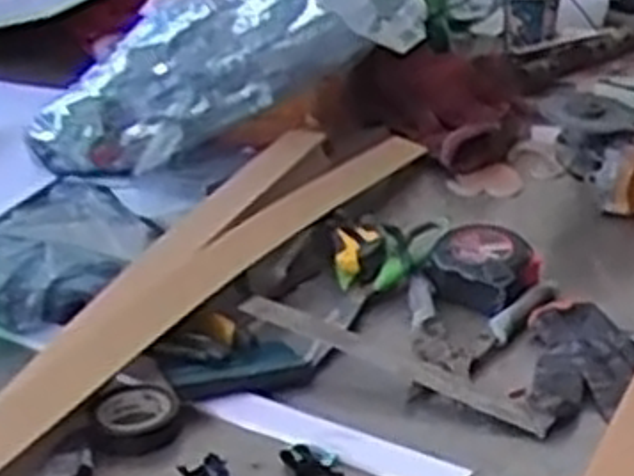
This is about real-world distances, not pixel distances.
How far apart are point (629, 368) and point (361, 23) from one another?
45.6 cm

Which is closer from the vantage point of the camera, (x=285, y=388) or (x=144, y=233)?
(x=285, y=388)

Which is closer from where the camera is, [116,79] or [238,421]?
[238,421]

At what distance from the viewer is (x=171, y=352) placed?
2.765ft

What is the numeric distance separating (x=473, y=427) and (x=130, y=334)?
24.3 centimetres

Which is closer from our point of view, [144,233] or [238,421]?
[238,421]

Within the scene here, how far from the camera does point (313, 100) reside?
1.258 metres

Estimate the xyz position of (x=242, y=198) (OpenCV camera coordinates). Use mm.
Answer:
(-62, -33, 1016)

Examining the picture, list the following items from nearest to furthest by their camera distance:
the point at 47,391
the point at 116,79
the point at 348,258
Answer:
1. the point at 47,391
2. the point at 348,258
3. the point at 116,79

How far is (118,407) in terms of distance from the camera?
0.804m

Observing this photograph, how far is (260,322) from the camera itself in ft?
2.894

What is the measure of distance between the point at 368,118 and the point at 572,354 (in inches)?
22.25

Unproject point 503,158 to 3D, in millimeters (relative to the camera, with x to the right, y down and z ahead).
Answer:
(194, -83, 1212)

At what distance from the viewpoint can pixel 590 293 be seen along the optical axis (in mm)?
940

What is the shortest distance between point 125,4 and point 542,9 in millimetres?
505

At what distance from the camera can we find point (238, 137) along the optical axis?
1.202m

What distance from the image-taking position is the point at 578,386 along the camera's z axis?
805 millimetres

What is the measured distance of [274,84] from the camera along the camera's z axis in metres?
1.148

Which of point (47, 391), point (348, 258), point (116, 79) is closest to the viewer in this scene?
point (47, 391)

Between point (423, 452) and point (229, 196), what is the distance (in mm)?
347

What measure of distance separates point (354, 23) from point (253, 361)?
15.66 inches

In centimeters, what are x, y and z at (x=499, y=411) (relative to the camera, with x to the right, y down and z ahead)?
(12.7, 12.0, 79.9)

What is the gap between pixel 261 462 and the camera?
755mm
